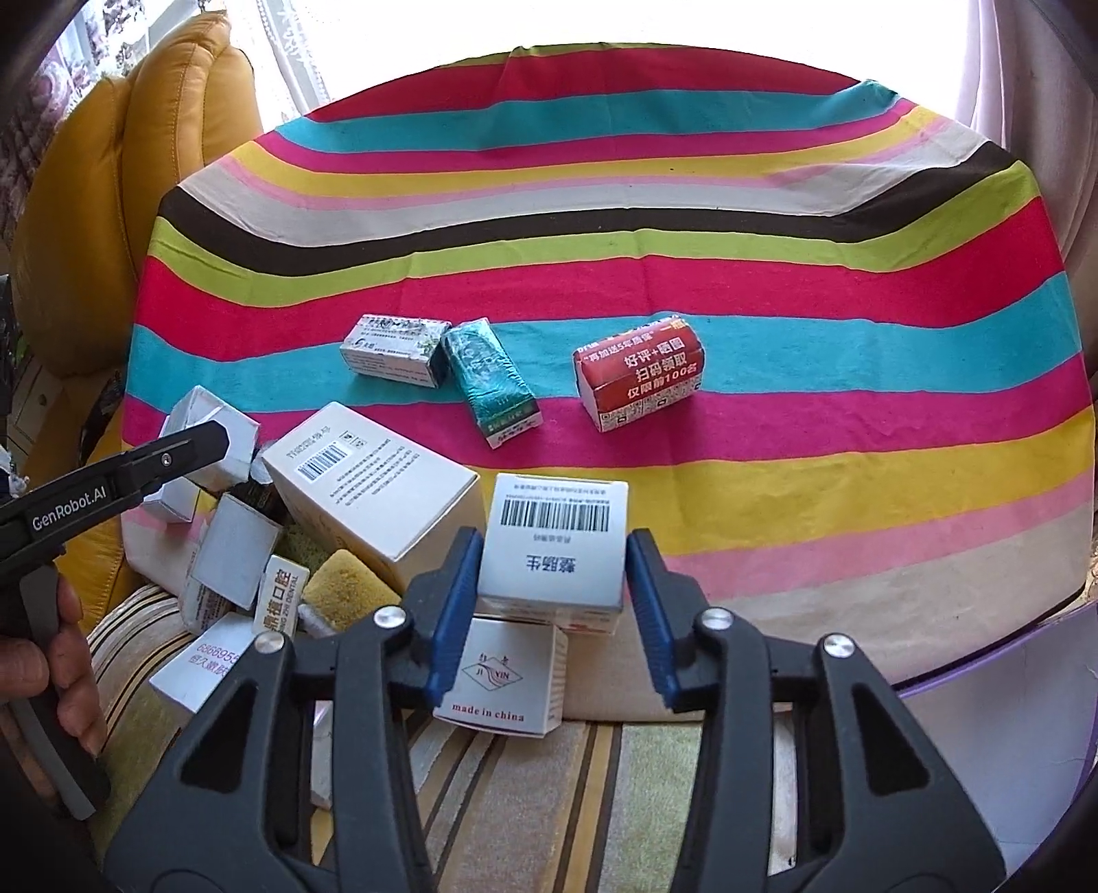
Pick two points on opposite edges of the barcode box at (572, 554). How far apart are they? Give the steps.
Actual size ≈ 3.8 cm
Edges: (485, 548), (624, 558)
Size in pixels = √((624 - 485)² + (558 - 548)²) = 139 px
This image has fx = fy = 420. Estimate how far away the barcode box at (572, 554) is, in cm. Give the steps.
Depth = focal length × actual size / size in pixels = 420 × 3.8 / 139 = 11.5 cm
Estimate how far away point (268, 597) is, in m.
0.109
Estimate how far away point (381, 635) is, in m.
0.070
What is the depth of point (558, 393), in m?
0.233
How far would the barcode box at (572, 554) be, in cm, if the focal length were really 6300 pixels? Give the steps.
Depth = focal length × actual size / size in pixels = 6300 × 3.8 / 139 = 172.2 cm
